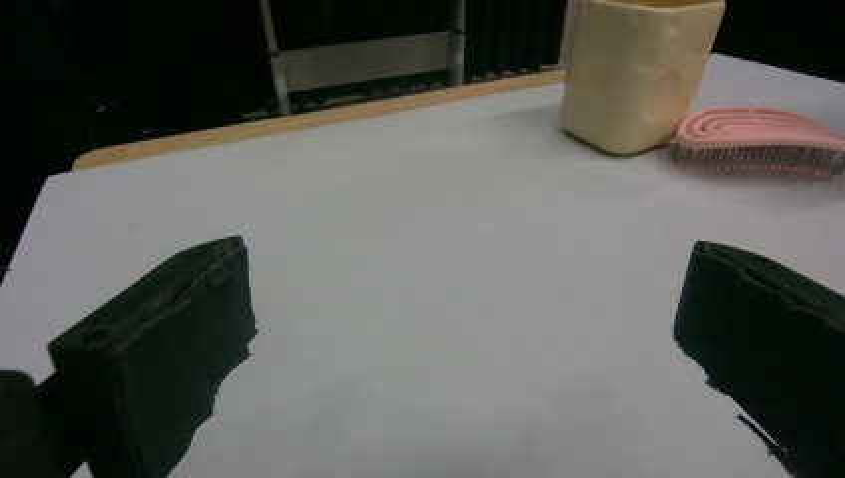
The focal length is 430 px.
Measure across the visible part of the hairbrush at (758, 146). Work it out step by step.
True size ≈ 5.2 cm
Edges: (757, 172), (760, 108)
Size in pixels = √((760 - 757)² + (172 - 108)²) = 64 px
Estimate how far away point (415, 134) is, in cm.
39.7
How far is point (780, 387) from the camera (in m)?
0.067
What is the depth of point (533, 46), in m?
2.381
